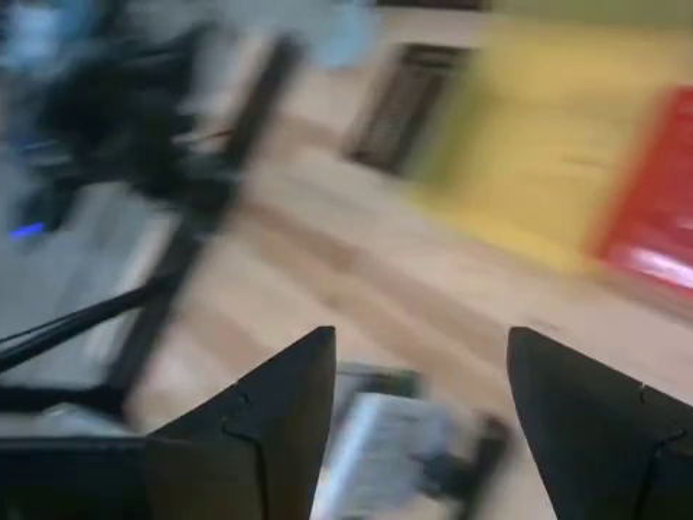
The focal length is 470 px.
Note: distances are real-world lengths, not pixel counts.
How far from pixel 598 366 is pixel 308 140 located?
0.641 m

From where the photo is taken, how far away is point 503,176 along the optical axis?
0.477 m

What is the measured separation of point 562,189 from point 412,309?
0.193 meters

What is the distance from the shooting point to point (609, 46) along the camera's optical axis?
1.443ft

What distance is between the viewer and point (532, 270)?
1.423 ft

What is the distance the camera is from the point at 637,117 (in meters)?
0.409

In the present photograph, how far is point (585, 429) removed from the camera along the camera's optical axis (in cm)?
7.2

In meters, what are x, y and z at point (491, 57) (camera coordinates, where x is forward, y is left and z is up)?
(0.485, -0.153, 0.213)

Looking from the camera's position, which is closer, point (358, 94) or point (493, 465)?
point (493, 465)

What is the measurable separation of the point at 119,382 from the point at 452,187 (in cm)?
62.3

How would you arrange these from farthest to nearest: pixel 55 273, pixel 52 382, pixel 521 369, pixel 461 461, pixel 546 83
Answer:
pixel 55 273 → pixel 52 382 → pixel 546 83 → pixel 461 461 → pixel 521 369

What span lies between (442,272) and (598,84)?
0.239 metres

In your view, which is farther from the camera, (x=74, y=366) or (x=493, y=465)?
(x=74, y=366)

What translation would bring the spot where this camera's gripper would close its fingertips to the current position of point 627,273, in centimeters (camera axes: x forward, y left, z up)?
(24.3, -20.1, 0.8)

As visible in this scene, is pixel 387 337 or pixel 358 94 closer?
pixel 387 337

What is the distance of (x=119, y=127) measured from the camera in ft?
1.861

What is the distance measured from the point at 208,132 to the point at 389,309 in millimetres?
503

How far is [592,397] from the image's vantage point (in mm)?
69

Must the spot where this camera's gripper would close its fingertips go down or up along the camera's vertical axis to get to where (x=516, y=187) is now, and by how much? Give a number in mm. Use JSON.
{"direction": "up", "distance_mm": 93}

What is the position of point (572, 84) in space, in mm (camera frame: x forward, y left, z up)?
(455, -227, 176)

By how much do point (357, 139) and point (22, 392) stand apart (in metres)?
0.577

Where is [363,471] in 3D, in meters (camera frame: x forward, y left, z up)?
(0.411, -0.015, -0.186)

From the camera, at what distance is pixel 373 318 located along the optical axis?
531 millimetres

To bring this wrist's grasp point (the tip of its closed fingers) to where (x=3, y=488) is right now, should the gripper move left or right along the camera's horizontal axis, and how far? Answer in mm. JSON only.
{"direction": "left", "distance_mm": 45}

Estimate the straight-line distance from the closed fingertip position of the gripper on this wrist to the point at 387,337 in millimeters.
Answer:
410

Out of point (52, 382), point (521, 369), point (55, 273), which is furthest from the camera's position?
point (55, 273)

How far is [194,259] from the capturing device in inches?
30.53
